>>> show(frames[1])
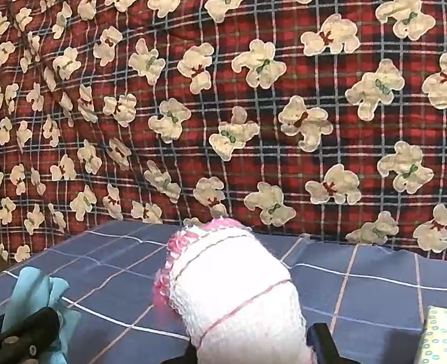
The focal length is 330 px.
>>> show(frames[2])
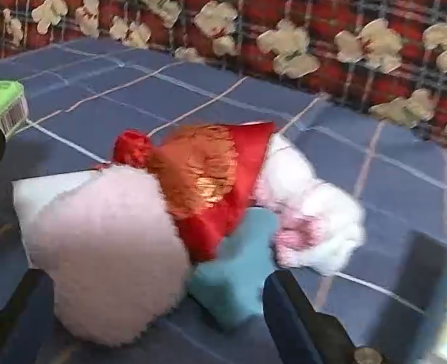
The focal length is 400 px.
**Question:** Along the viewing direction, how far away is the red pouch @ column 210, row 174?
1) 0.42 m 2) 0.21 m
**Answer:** 2

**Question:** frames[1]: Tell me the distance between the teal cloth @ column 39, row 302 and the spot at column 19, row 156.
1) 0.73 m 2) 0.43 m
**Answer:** 1

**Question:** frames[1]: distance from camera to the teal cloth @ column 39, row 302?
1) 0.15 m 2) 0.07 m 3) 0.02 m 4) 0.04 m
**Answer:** 1

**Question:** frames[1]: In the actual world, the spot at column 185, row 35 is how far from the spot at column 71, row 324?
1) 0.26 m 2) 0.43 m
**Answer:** 2

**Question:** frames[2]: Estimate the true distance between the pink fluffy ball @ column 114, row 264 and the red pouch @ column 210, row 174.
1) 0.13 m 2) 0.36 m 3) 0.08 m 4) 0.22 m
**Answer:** 3

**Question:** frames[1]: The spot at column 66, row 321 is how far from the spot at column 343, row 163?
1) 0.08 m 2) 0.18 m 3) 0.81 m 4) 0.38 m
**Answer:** 4

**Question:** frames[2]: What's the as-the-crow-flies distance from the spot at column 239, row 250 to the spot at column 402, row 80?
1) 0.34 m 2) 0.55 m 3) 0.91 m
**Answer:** 1

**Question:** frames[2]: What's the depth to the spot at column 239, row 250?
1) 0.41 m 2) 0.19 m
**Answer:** 2

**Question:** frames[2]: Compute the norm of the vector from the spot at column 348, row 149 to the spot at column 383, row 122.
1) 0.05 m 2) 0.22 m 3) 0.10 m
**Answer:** 3

